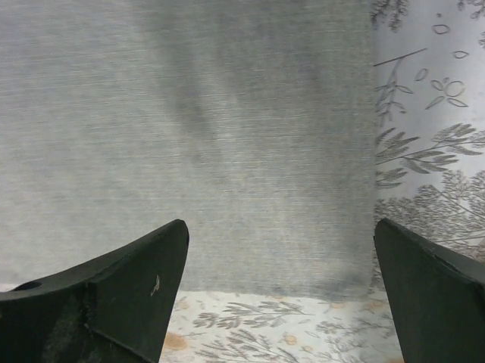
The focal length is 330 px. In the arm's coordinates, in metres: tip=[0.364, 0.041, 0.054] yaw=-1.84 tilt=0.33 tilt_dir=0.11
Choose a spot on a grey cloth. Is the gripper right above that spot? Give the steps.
Grey cloth: pixel (155, 111)
Going straight down, the gripper lands at: (293, 168)
Error right in the picture ≈ -0.077 m
Error up in the picture ≈ 0.033 m
Picture right, in the arm's axes = (cos(yaw), sin(yaw)) = (cos(-1.84), sin(-1.84)) = (-0.266, -0.964)
Picture up, in the arm's axes = (-sin(yaw), cos(yaw)) = (0.964, -0.266)
Move = error right × picture right + error up × picture up = -0.077 × (-0.266, -0.964) + 0.033 × (0.964, -0.266) = (0.052, 0.065) m
New position = tip + move = (0.364, 0.041) + (0.052, 0.065) = (0.416, 0.106) m
Length of the move = √(0.052² + 0.065²) = 0.083 m
Lined up (within 0.02 m)? 0.083 ≥ 0.02, so no
